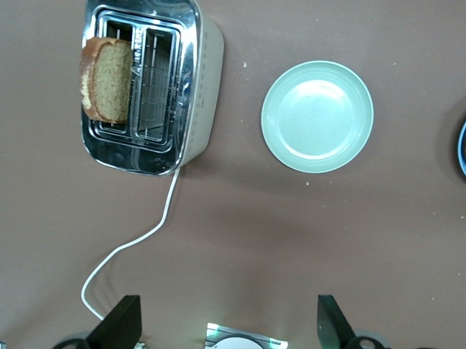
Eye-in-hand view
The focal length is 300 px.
**Question:** Is the gripper's left side, from the camera's view, the side facing the toaster at pixel column 177, row 44?
**Answer:** Yes

**Question:** With the camera's leftward direction counted as positive, is the sideways correction the gripper needs to line up with the toaster at pixel column 177, row 44 positive or negative?
**Answer:** Positive

